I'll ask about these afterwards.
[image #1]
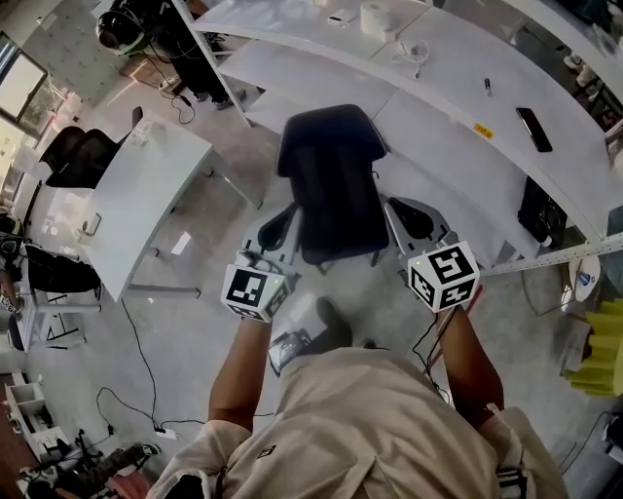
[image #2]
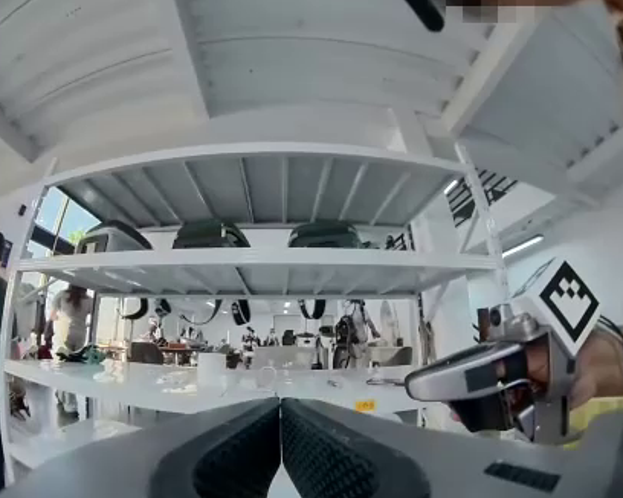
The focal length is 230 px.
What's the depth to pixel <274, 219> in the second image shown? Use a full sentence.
In camera coordinates, pixel <274, 219> in the second image shown has a depth of 131cm.
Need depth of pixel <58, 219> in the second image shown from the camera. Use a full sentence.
The scene depth at pixel <58, 219> in the second image shown is 325cm.
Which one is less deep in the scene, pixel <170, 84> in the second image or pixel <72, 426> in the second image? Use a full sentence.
Between pixel <170, 84> in the second image and pixel <72, 426> in the second image, the lens is nearest to pixel <72, 426> in the second image.
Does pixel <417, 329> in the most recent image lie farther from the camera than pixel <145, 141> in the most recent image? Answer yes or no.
No.
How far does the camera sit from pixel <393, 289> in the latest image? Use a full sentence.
Judging by eye, pixel <393, 289> in the latest image is 122cm from the camera.
